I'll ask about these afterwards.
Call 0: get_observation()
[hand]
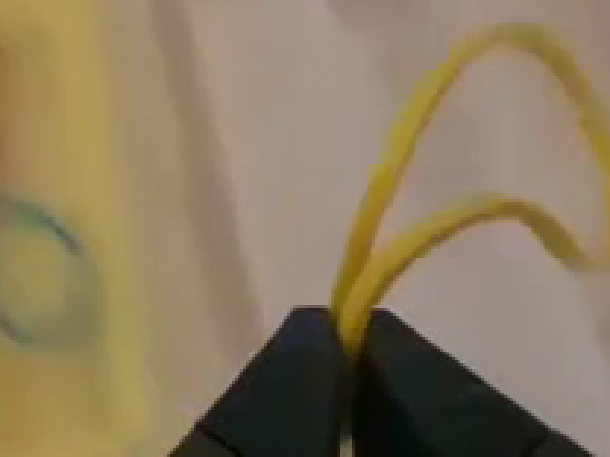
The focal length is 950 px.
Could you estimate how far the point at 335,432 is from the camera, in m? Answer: Its depth is about 0.077 m.
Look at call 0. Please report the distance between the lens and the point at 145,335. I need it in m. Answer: Close to 0.254 m.
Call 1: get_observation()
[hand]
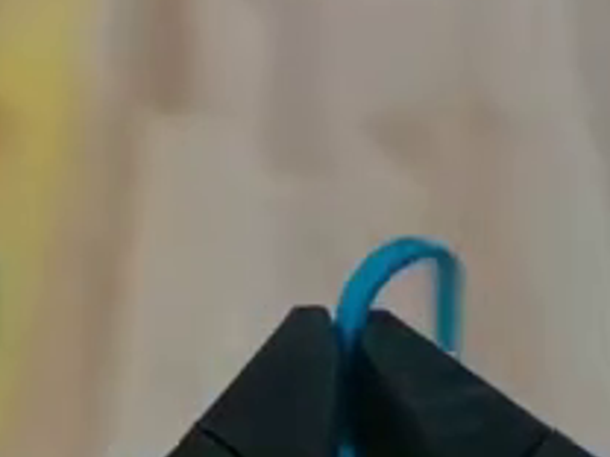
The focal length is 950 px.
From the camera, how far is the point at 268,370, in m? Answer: It's roughly 0.088 m from the lens.
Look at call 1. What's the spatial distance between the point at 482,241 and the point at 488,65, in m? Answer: Roughly 0.087 m in a straight line.
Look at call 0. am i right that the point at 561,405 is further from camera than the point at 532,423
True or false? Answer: true
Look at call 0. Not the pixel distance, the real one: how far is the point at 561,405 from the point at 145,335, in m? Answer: Around 0.110 m, point to point.
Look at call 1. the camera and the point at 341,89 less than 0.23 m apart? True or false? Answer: false
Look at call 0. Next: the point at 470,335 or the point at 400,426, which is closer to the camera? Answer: The point at 400,426, I think.
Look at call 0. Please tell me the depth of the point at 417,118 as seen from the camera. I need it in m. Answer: 0.276 m.
